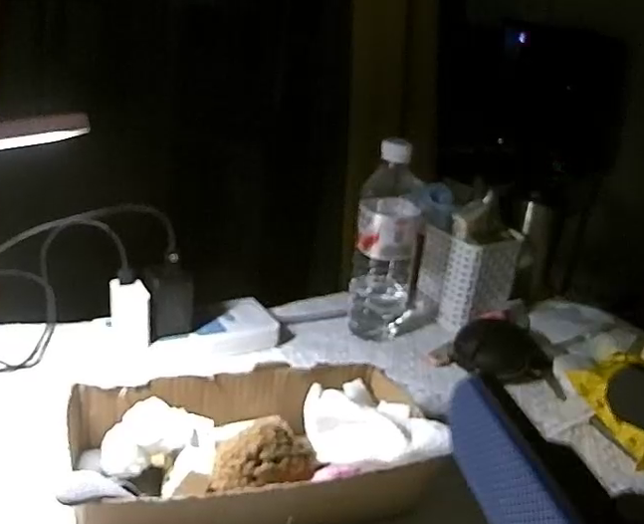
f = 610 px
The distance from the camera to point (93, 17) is 71.9 centimetres.
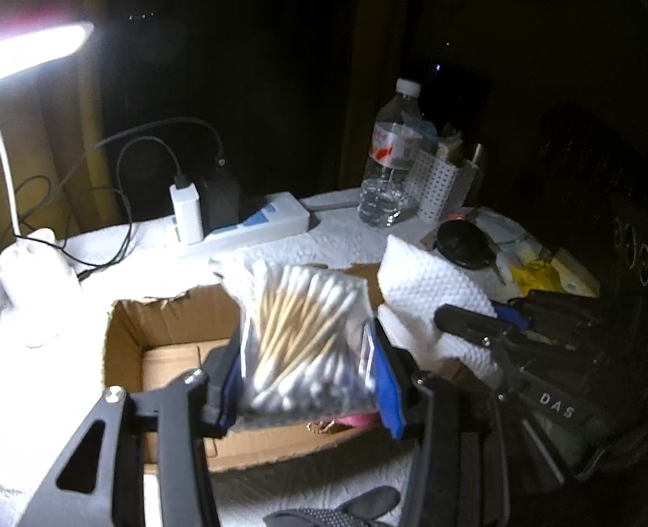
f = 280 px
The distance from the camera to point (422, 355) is 16.0 centimetres.
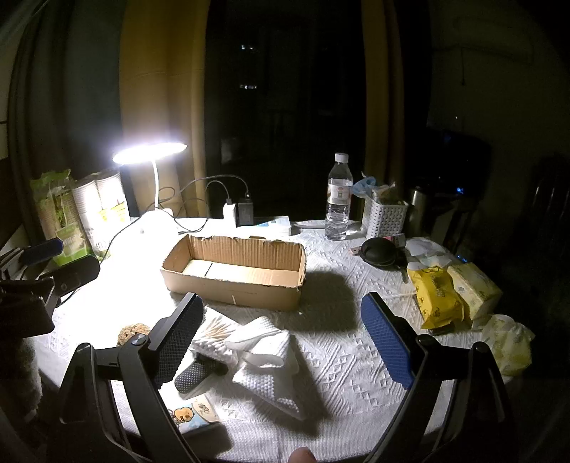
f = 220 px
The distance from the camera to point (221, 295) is 36.1 centimetres.
